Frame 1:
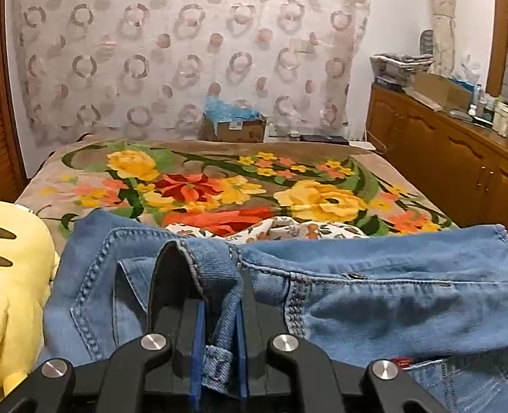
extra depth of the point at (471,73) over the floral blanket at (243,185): 47 cm
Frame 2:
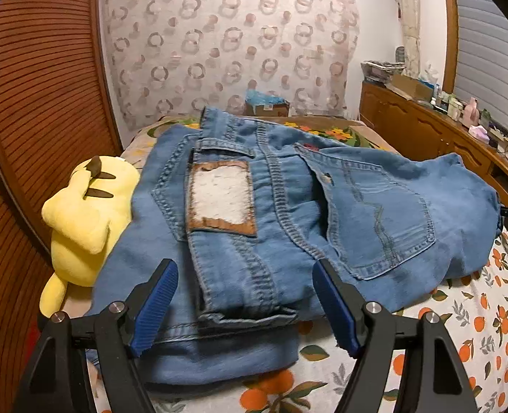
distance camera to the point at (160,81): 147 cm
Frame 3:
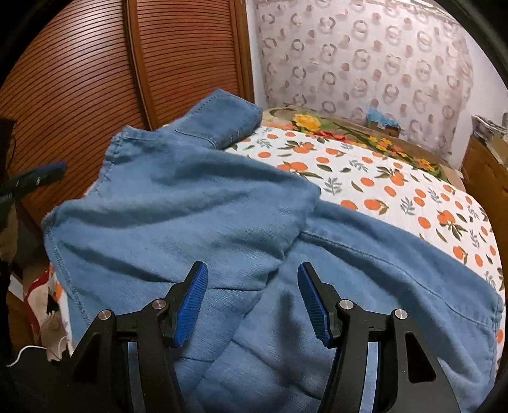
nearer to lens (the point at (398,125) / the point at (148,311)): the point at (148,311)
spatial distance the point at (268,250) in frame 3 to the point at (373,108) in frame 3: 185 cm
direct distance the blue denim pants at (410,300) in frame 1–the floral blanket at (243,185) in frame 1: 84 cm
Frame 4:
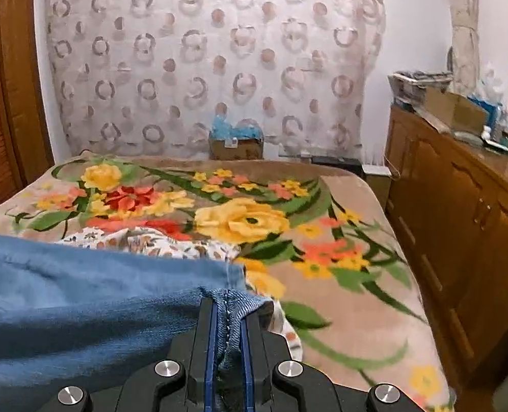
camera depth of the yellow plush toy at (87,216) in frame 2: 35 cm
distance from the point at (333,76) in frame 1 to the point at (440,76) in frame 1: 67 cm
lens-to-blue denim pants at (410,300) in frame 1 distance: 18 cm
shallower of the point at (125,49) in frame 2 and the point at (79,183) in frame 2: the point at (79,183) in frame 2
